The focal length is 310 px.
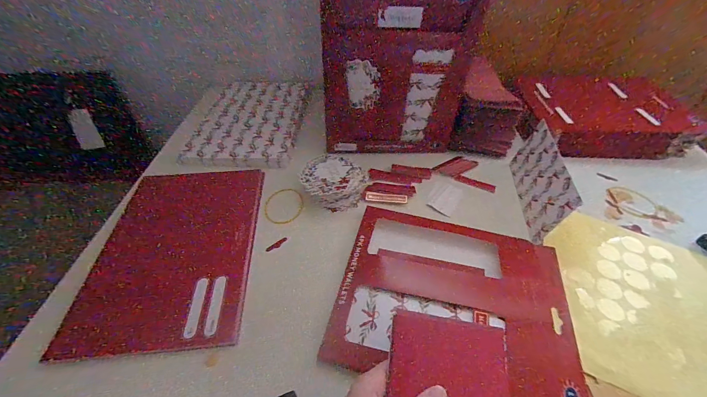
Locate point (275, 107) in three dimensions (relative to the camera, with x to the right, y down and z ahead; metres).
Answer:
(-0.150, -0.176, 0.599)

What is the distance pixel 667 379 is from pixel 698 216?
0.909 ft

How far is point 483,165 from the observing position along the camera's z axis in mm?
507

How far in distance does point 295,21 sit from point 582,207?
2.090 feet

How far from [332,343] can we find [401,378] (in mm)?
79

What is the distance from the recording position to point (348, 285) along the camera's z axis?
335 mm

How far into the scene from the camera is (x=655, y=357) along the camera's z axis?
29.3 cm

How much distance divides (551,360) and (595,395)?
38 mm

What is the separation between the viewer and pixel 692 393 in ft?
0.890

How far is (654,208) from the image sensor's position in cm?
44.0

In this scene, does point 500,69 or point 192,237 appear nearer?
point 192,237

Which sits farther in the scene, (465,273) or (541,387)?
(465,273)

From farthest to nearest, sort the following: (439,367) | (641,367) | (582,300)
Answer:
(582,300) → (641,367) → (439,367)

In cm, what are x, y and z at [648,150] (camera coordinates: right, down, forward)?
(49.0, -8.0, 51.6)

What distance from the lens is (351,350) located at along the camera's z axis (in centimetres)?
29.0

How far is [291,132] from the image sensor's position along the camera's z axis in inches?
21.33

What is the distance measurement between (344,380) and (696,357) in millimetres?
333

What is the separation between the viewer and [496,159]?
520 millimetres

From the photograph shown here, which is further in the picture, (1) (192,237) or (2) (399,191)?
(2) (399,191)

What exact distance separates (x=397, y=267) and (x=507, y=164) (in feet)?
0.946

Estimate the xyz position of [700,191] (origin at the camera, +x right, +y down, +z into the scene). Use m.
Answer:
(0.513, -0.010, 0.459)

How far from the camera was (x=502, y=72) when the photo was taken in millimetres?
542

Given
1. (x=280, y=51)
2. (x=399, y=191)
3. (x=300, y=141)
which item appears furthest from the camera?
(x=280, y=51)
